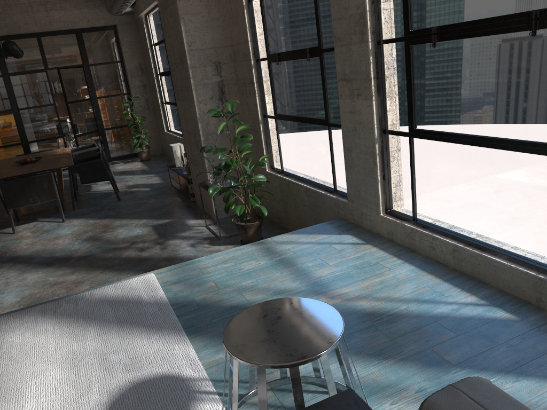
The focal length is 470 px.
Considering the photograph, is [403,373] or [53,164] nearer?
[403,373]

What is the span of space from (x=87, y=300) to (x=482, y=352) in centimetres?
249

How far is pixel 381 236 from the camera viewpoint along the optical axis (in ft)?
12.1

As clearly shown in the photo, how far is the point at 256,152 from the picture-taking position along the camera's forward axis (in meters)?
5.82

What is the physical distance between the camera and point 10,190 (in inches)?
263

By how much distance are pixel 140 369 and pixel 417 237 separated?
200 cm

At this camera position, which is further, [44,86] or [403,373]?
[44,86]

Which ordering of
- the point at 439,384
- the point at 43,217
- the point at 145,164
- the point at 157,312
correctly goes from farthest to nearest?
the point at 145,164
the point at 43,217
the point at 157,312
the point at 439,384

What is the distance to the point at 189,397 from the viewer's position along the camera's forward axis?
2154mm

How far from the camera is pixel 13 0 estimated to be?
10.0 m

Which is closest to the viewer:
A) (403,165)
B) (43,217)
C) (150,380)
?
(150,380)

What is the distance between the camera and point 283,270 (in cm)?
333

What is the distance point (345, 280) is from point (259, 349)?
153cm

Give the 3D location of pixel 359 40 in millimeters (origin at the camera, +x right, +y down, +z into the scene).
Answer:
(616, -1176, 3380)

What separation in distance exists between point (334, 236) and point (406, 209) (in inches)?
25.1

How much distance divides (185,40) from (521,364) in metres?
4.80

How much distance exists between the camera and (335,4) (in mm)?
3546

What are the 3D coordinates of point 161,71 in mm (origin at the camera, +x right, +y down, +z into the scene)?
(-2410, -2857, 10154)

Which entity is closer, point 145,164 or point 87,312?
point 87,312

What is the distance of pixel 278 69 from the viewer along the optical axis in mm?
4862

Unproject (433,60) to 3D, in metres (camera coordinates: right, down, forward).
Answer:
(0.97, -0.88, 2.87)

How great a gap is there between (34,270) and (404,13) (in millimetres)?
4557

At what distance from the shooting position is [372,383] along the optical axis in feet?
6.89
